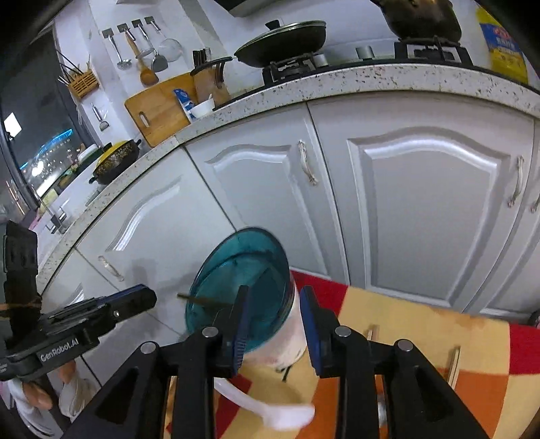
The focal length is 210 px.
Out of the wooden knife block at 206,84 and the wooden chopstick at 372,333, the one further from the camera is the wooden knife block.
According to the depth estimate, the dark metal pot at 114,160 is 25 inches from the camera.
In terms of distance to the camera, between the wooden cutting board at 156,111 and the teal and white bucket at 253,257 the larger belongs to the wooden cutting board.
